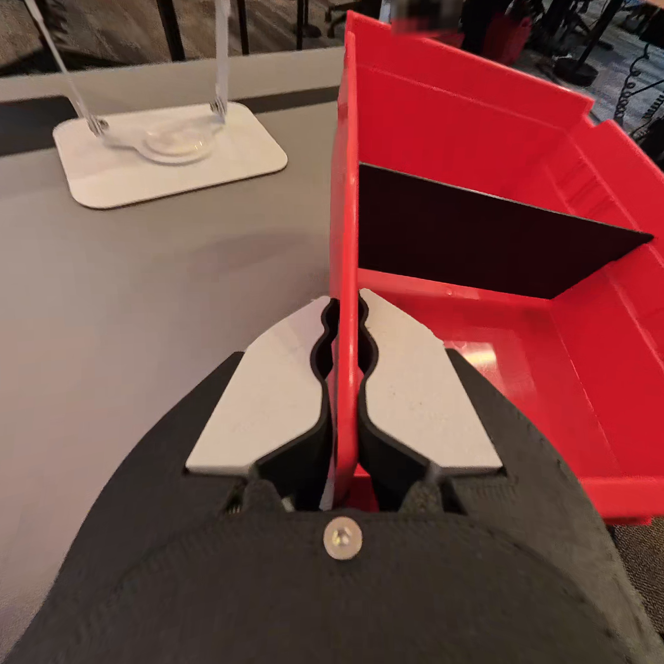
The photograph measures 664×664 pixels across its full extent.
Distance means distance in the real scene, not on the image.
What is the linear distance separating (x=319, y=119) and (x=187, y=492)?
513 mm

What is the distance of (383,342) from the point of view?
0.10 m

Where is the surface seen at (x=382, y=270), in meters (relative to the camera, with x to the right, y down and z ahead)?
(0.037, -0.045, 0.218)

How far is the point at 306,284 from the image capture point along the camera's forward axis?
0.946 feet

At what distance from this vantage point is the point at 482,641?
0.04 m

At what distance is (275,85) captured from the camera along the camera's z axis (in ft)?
1.58

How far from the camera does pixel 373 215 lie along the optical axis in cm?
17.9

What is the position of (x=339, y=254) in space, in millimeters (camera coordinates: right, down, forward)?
(4, -33, 128)

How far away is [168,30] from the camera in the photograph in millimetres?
1479

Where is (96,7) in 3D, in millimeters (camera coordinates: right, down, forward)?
(-1696, -2367, 2257)

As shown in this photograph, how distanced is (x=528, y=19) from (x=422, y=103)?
3513mm

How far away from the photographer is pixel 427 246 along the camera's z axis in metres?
0.20

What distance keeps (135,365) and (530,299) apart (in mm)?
309

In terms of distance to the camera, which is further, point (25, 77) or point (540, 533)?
point (25, 77)

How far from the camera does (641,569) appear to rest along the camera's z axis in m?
0.82

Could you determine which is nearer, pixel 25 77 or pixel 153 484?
pixel 153 484

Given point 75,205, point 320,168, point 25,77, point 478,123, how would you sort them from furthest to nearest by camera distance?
point 25,77 > point 320,168 > point 75,205 > point 478,123

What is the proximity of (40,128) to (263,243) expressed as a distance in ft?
1.01

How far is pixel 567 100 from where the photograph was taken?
0.765ft

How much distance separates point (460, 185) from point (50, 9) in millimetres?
1979

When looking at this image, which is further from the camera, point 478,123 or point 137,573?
point 478,123

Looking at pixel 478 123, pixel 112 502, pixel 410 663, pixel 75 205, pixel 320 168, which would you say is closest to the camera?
pixel 410 663

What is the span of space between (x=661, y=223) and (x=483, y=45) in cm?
361.5
